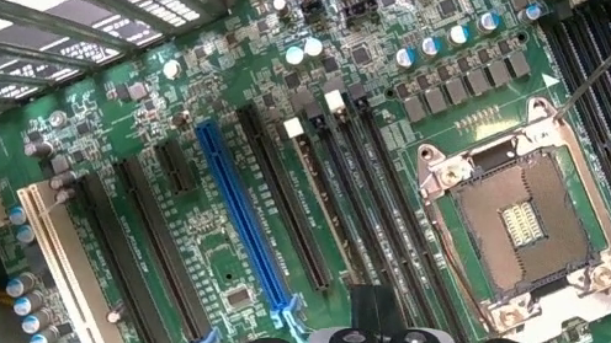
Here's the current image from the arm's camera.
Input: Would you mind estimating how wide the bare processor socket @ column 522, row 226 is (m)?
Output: About 0.048 m across.
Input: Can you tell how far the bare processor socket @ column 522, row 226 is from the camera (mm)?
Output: Maybe 226 mm.
